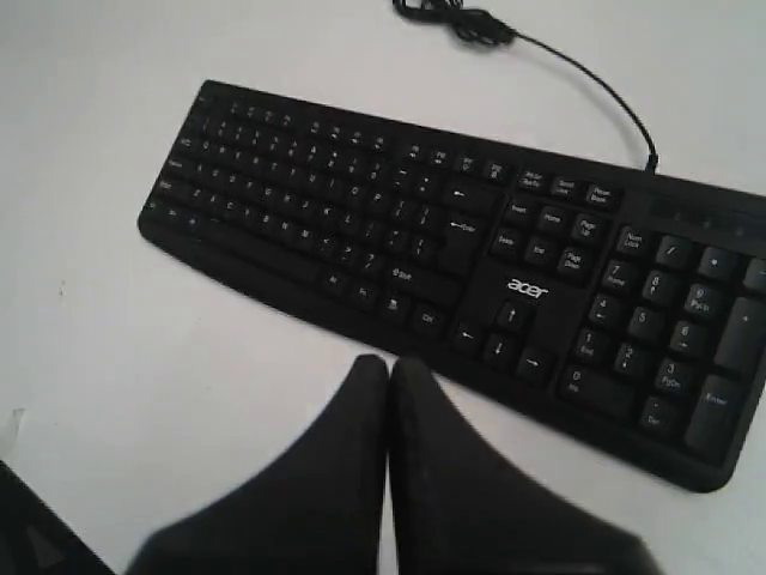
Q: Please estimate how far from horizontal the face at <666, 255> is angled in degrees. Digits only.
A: 5
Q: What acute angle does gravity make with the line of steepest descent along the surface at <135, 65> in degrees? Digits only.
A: 90
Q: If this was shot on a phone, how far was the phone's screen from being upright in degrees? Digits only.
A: 60
